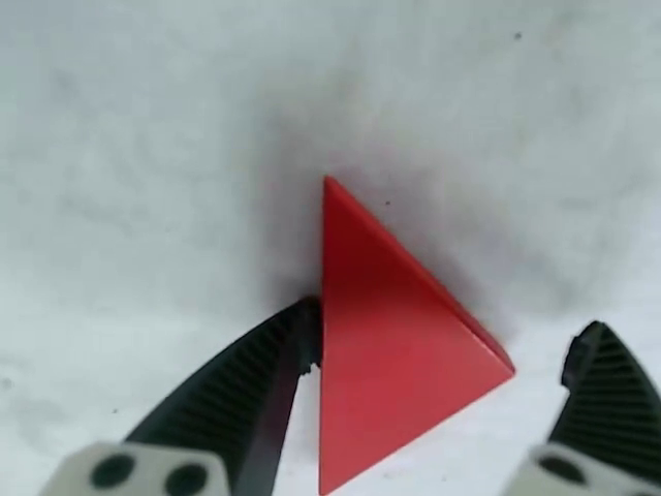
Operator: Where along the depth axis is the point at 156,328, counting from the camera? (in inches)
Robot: 4.4
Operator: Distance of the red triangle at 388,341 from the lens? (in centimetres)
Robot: 11.9
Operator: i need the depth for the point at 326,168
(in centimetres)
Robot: 9.6
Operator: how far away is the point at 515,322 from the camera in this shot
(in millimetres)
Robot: 114
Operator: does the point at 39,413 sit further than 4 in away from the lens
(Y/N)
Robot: Y.
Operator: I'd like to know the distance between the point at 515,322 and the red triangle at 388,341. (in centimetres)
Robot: 3.1
